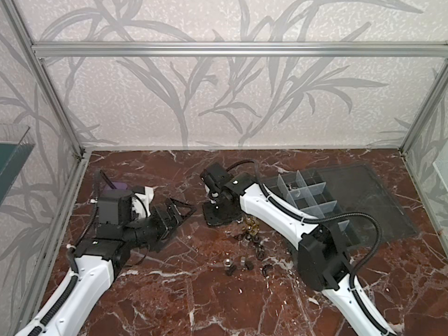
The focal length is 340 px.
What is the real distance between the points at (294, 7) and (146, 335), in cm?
91.7
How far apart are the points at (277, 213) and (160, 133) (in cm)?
67.8
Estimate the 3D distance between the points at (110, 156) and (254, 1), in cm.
70.0
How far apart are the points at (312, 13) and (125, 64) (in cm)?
54.9
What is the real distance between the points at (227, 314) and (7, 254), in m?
0.593
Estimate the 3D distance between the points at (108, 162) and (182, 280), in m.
0.535
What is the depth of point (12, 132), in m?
0.896
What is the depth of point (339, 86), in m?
1.101
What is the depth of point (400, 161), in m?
1.224
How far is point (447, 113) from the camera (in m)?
1.066
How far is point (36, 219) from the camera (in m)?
1.025
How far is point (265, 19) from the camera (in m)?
0.931
